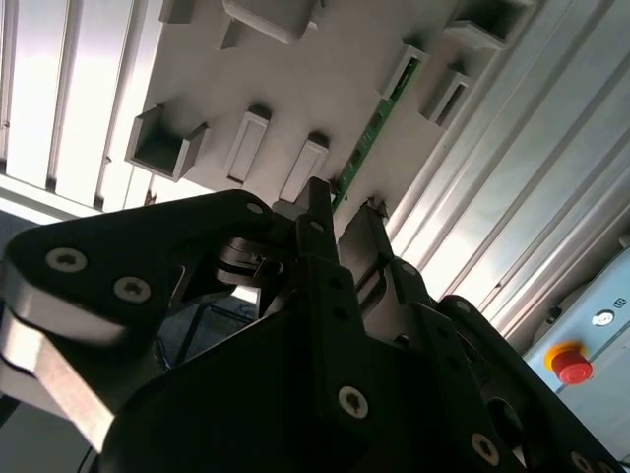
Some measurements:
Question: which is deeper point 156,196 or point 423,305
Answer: Point 156,196

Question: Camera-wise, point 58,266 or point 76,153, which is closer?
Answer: Point 58,266

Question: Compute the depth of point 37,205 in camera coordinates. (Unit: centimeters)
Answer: 33.3 cm

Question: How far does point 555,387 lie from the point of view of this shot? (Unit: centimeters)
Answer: 36.4 cm

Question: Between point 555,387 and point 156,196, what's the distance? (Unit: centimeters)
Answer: 40.5 cm

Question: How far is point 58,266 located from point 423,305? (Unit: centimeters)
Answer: 8.3 cm

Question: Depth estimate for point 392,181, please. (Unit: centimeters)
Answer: 30.7 cm

